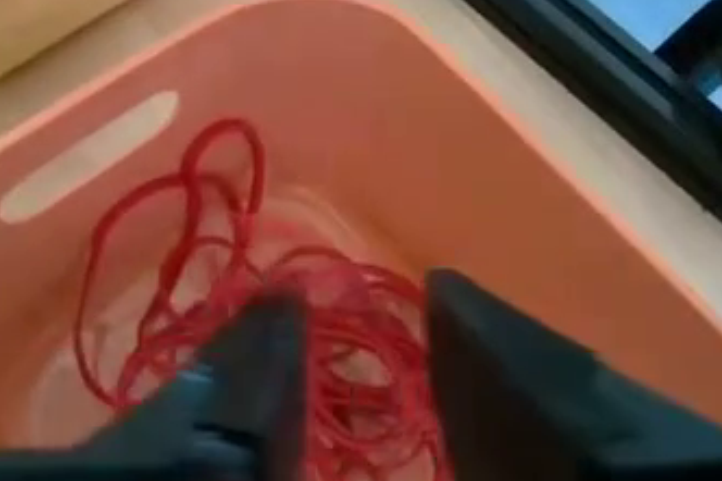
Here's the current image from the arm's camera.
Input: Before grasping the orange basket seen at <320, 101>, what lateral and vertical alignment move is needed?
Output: 0.00m left, then 0.01m up
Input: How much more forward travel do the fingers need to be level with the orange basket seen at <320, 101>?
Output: 0.09m
